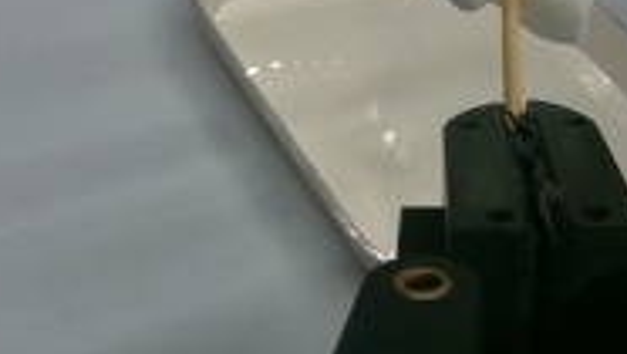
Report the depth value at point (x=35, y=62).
0.236 meters
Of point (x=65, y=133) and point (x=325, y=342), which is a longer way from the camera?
Point (x=65, y=133)
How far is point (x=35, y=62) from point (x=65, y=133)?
0.030 meters
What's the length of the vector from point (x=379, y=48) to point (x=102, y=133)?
0.098 meters
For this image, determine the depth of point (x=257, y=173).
0.221 meters
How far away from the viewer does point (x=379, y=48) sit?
0.263 meters
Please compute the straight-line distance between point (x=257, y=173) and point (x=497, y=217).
0.146 meters
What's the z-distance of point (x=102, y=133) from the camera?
0.222 meters
